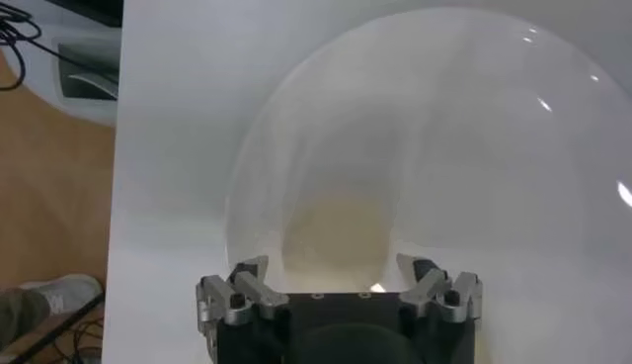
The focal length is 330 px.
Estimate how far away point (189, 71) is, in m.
0.252
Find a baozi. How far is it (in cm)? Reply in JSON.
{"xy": [336, 231], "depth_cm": 25.0}
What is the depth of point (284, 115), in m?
0.233
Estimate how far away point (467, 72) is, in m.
0.232
